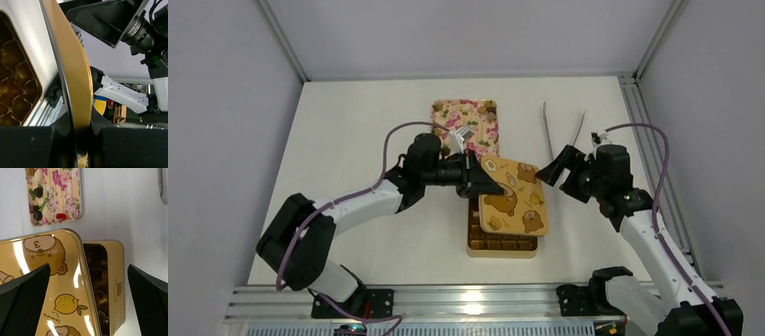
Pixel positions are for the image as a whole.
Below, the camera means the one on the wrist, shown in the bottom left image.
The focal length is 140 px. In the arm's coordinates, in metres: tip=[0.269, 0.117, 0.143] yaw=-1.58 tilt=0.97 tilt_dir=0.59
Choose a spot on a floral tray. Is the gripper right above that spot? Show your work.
Floral tray: at (66, 188)
Where the gripper would land: (135, 254)
Offset right in the image: about -0.171 m
Offset up in the image: about 0.145 m
Image right, in the arm's axes = (cos(yaw), sin(yaw)) = (cos(-1.58), sin(-1.58)) = (-0.009, -1.000)
Image up, in the arm's axes = (-sin(yaw), cos(yaw)) = (1.000, -0.009)
Move = offset right * image right + offset up * image up = -0.171 * (-0.009, -1.000) + 0.145 * (1.000, -0.009) = (0.147, 0.170) m
Goal = tip + move = (0.269, 0.117) + (0.147, 0.170) = (0.416, 0.287) m
Length of the move = sqrt(0.147^2 + 0.170^2) = 0.225 m
Lined up (within 0.02 m)? 0.225 >= 0.02, so no
